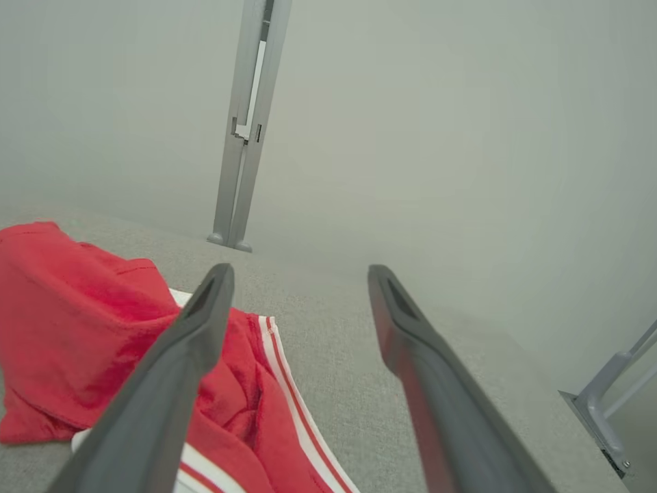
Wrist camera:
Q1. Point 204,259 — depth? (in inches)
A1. I'd say 16.1 in.

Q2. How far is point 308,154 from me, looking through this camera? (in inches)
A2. About 27.0 in.

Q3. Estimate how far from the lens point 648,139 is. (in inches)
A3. Point 648,139 sits about 26.1 in away.

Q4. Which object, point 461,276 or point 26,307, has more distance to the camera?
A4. Point 461,276, by depth.

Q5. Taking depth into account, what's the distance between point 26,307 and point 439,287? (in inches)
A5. Roughly 29.7 in in a straight line.

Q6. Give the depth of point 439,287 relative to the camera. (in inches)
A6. That's 31.6 in.

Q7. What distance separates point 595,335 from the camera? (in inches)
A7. I'd say 33.3 in.

